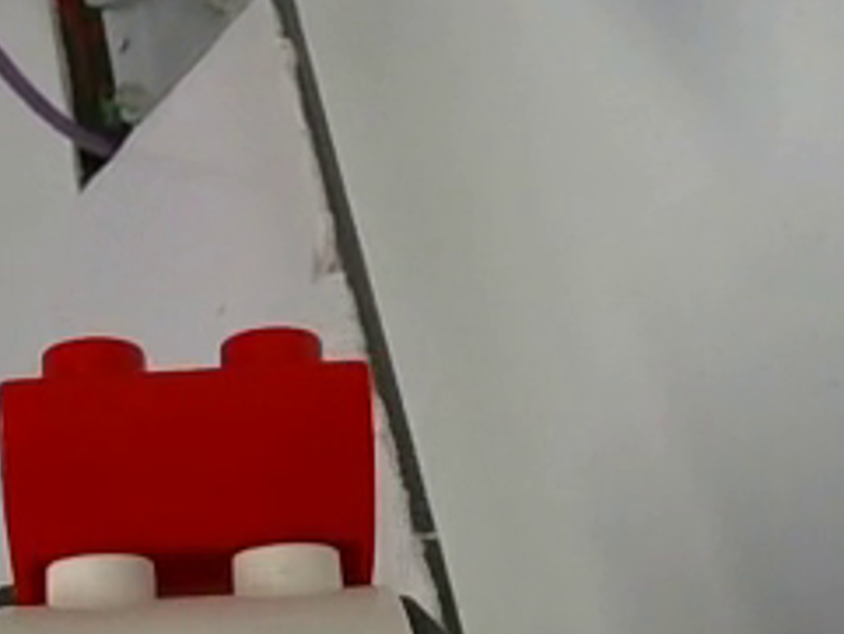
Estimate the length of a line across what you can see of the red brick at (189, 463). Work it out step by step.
Actual size ≈ 3.1 cm
Opposite edges: (2, 473), (373, 454)
Size in pixels = sqrt((373 - 2)^2 + (473 - 454)^2) = 371 px
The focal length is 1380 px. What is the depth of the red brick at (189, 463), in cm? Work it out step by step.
Depth = focal length * actual size / size in pixels = 1380 * 3.1 / 371 = 11.5 cm
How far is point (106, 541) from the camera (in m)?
0.117
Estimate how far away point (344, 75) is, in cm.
47.3
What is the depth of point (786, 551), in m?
0.316
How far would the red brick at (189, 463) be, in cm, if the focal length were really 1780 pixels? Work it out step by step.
Depth = focal length * actual size / size in pixels = 1780 * 3.1 / 371 = 14.9 cm
